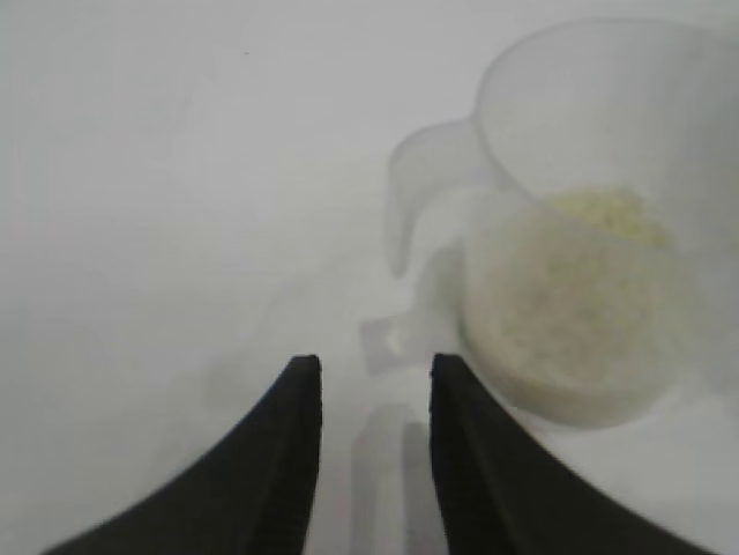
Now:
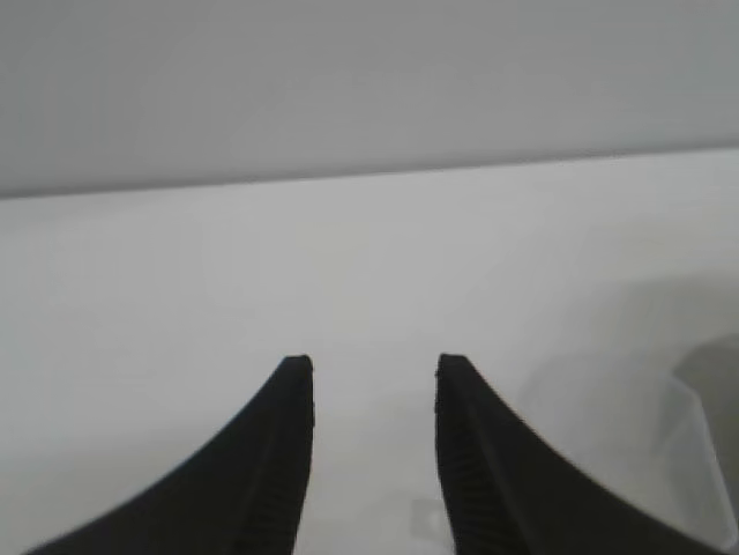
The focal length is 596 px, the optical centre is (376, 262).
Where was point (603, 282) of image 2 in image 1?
[718, 22]
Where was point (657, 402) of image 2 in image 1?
out of view
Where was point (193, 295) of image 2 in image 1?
[200, 66]
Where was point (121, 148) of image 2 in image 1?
out of view
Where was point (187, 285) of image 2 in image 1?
[193, 55]
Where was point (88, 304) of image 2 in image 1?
[81, 81]
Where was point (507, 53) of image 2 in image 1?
out of view
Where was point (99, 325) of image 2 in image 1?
[94, 102]
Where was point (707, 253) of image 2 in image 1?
out of view
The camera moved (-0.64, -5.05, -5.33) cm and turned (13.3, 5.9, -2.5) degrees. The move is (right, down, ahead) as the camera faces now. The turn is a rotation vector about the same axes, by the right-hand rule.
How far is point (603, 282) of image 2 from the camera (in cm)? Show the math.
In image 1: (718, 22)
Lens distortion: small
Corrected for the turn = (718, 22) rotated by (-13.3, -5.9, 2.5) degrees = (630, 191)
Parallax in y = 191 − 282 = -91 px
Pixels from centre = 191 − 262 = -71 px
Depth = (focal length × move down − pixels from centre × move ahead) / parallax = (596 × (-5.05) − (-71) × (-5.33)) / (-91) = (-3009.8 − 378.43) / (-91) = -3388.23 / (-91) = 37.2 cm
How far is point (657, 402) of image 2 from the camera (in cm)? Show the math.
In image 1: out of view, so can't triangulate
Depth by eye ≈ 30.9 cm
